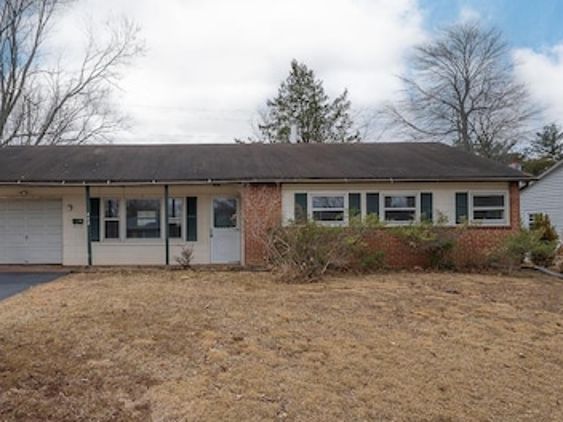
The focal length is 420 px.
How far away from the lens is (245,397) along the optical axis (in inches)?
132

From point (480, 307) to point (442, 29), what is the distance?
2609 centimetres

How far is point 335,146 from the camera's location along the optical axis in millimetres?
16507

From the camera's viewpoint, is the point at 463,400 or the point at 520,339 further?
the point at 520,339

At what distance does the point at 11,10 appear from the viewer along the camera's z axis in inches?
837

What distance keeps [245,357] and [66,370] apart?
5.88 feet

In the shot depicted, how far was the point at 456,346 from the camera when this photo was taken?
17.3ft

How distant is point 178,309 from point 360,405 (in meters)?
3.71

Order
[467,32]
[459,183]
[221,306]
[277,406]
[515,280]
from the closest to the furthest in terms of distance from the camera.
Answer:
[277,406] < [221,306] < [515,280] < [459,183] < [467,32]

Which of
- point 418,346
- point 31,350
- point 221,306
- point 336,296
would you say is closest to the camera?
point 31,350

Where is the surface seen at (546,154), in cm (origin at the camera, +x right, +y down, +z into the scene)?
(1881, -401, 3591)

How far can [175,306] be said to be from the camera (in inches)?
260

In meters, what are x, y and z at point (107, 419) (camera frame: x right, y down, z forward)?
(-1.25, 1.51, 2.78)

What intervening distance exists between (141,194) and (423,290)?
790 cm

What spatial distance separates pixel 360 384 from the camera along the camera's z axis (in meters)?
3.85

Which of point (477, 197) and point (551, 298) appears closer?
point (551, 298)

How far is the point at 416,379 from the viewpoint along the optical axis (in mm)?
4068

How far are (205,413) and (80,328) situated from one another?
282 cm

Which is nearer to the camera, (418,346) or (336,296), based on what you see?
(418,346)

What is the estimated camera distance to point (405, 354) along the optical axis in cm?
482

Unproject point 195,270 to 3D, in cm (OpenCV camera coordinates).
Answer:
(-244, 169, 1139)

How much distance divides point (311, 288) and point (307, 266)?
1.06 meters

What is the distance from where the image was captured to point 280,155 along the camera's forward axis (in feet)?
48.6
